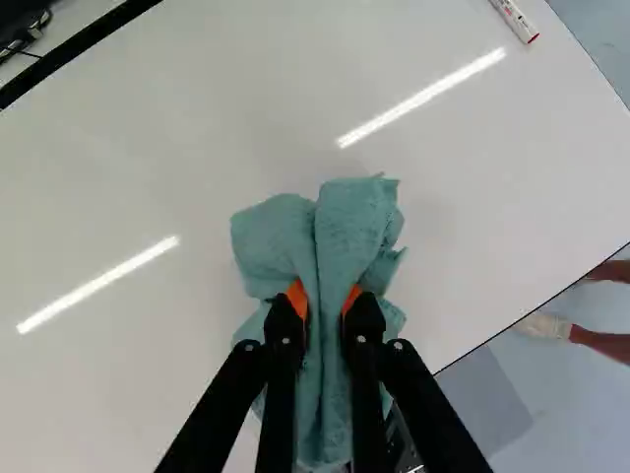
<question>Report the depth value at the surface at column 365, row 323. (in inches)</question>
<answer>4.6in</answer>
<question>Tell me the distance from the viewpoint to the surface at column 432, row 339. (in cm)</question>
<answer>27.3cm</answer>
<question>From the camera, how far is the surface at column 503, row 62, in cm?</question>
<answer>29.4cm</answer>
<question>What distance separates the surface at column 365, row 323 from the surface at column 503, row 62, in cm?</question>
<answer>38.7cm</answer>
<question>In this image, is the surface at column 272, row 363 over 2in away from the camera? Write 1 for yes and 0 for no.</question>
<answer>1</answer>
